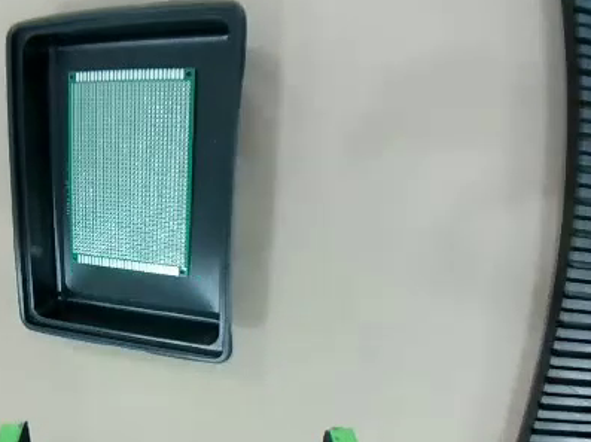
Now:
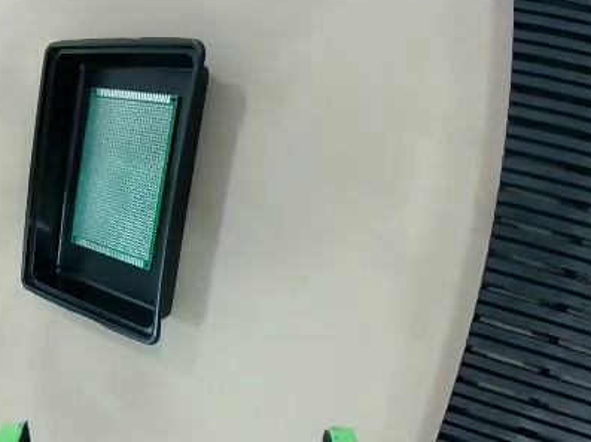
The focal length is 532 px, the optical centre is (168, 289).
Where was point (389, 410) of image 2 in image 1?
[486, 367]
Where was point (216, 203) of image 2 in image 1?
[265, 187]
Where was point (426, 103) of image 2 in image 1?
[488, 55]
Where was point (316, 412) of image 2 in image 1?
[412, 388]
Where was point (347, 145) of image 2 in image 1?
[413, 105]
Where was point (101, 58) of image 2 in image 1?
[86, 35]
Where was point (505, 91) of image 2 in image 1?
[559, 40]
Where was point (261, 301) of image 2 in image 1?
[337, 287]
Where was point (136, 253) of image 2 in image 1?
[167, 261]
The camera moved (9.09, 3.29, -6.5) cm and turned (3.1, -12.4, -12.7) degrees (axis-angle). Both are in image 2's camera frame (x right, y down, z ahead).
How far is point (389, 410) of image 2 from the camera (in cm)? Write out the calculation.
In image 1: (486, 367)
Lens distortion: too large to triangulate
Depth ≈ 28.0 cm
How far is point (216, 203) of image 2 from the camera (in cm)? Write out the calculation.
In image 1: (265, 187)
Lens distortion: small
Without the rotation = (265, 187) rotated by (-3.1, 12.4, 12.7) degrees = (407, 249)
Shift in x = 407 - 216 = 191 px
Pixels from centre = 407 - 168 = 239 px
Depth = (focal length · move right - pixels from centre · move ahead) / shift = (532 · 9.09 - 239 · (-6.5)) / 191 = (4835.88 - (-1553.5)) / 191 = 6389.38 / 191 = 33.5 cm
